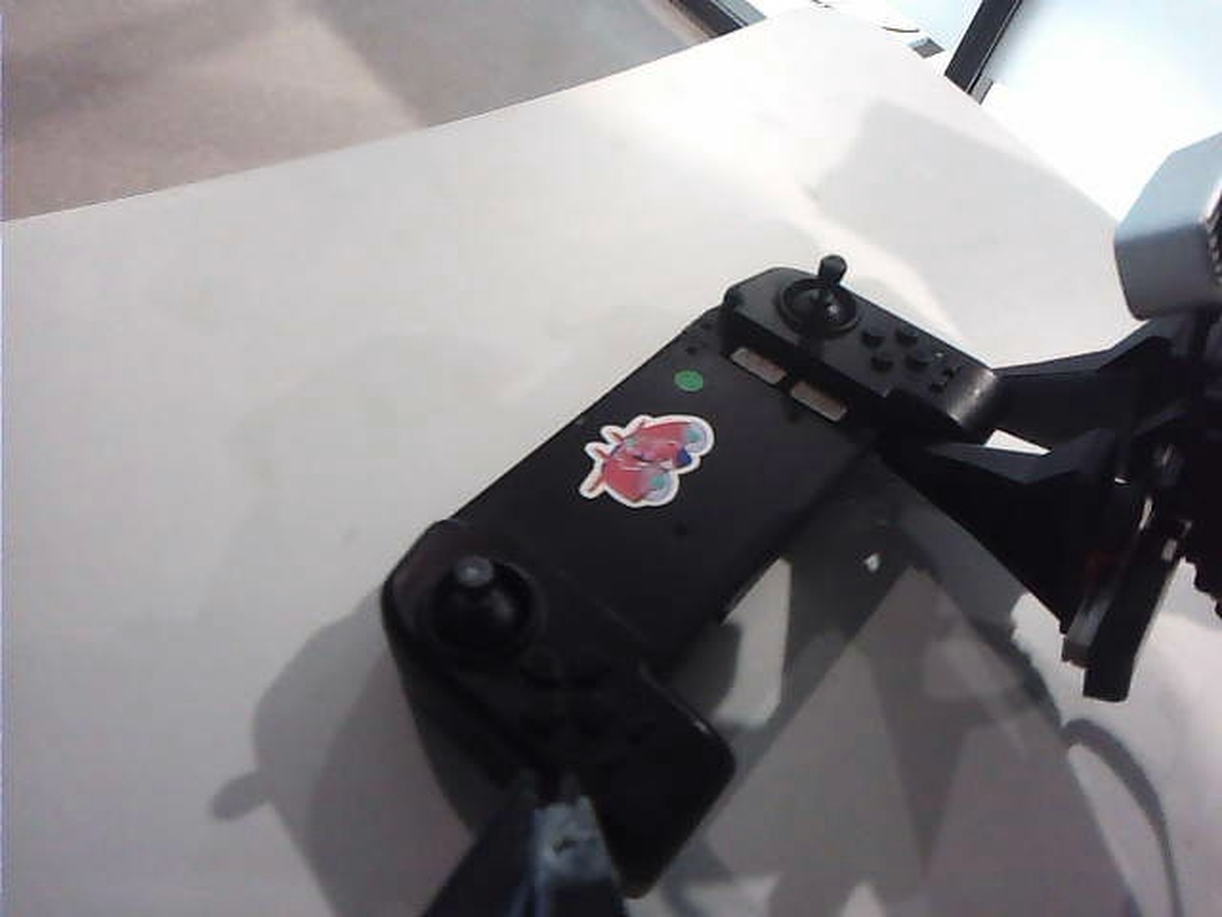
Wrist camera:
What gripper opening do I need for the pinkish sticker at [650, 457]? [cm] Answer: approx. 3.7 centimeters
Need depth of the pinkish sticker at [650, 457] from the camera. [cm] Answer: approx. 28.3 centimeters
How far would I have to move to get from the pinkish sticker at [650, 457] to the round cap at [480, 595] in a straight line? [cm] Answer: approx. 8.2 centimeters
